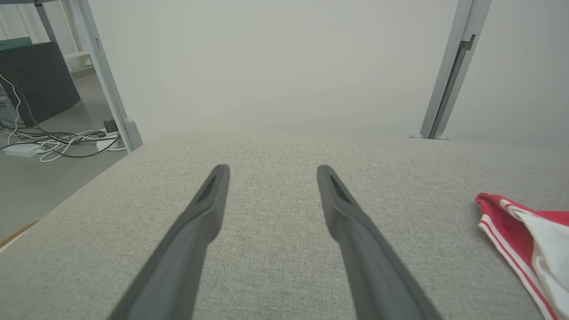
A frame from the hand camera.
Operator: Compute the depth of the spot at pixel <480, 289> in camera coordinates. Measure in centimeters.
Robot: The spot at pixel <480, 289> sits about 16.9 cm away.
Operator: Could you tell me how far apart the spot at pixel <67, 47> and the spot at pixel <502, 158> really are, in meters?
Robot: It's about 3.545 m.
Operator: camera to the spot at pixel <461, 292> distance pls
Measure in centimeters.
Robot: 16.8 cm.
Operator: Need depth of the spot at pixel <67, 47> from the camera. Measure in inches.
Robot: Close to 91.5 in.
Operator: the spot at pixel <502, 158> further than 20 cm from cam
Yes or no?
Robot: Yes.
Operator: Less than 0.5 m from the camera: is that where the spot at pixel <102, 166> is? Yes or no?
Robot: No.
